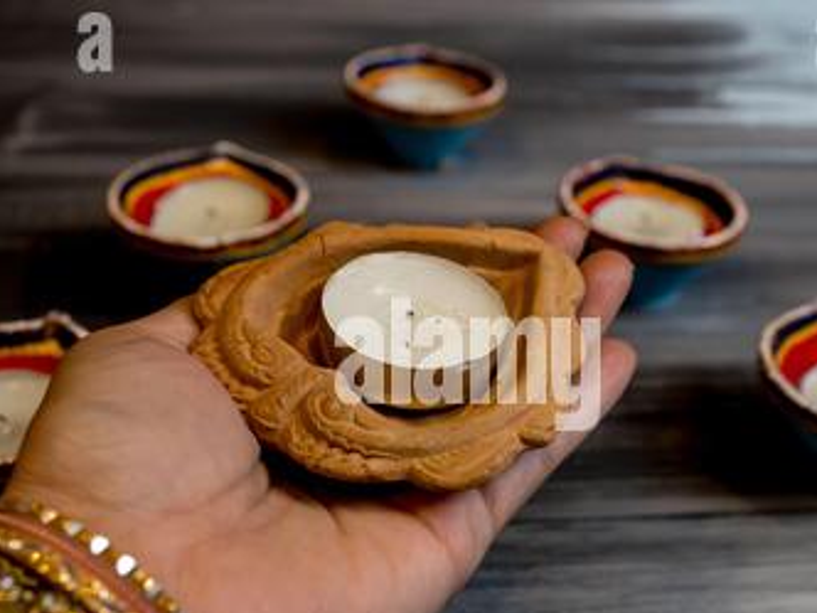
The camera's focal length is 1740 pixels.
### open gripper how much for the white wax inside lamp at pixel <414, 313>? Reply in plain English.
It measures about 39 mm.

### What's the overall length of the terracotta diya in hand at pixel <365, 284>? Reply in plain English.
I'd say 78 mm.

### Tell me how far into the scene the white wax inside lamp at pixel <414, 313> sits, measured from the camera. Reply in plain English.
Roughly 363 mm.

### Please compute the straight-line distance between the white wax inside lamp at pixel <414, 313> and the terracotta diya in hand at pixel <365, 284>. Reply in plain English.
The distance is about 13 mm.

